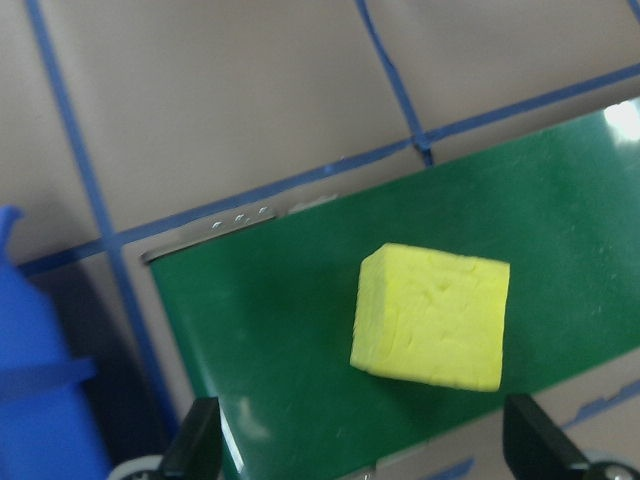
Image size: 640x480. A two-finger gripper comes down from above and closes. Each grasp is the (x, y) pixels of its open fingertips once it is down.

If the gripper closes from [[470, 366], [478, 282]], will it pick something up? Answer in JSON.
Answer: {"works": false, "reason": "too_narrow"}

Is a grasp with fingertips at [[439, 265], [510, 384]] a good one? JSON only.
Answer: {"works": false, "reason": "finger_hits_object"}

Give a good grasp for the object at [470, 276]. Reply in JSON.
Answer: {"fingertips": [[399, 390], [438, 245]]}

